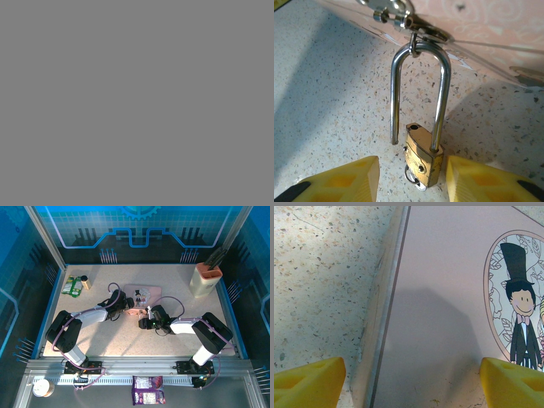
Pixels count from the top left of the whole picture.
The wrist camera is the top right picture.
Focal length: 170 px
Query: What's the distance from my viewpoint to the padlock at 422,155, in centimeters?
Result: 9.1 cm
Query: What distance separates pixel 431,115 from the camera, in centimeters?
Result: 11.5 cm
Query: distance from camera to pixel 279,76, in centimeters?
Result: 30.2 cm
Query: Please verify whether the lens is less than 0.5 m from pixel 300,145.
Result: yes
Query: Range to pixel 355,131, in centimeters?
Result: 15.9 cm
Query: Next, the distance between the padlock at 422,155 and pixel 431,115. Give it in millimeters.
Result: 32 mm
